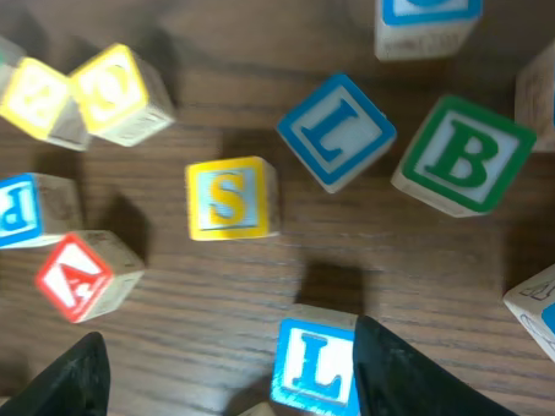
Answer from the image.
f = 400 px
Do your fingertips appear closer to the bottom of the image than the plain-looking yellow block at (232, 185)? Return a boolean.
true

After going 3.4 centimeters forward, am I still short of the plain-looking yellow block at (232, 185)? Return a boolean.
true

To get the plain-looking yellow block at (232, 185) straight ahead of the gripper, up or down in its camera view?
up

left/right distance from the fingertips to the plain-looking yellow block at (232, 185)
right 0.5 centimeters

